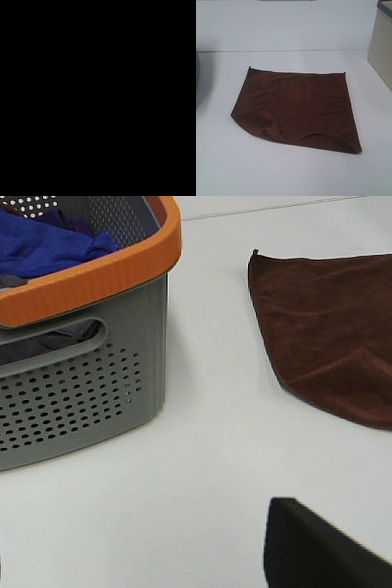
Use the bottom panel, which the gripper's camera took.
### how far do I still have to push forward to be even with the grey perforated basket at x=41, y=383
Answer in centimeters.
24.3

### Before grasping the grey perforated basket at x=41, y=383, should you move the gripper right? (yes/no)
No.

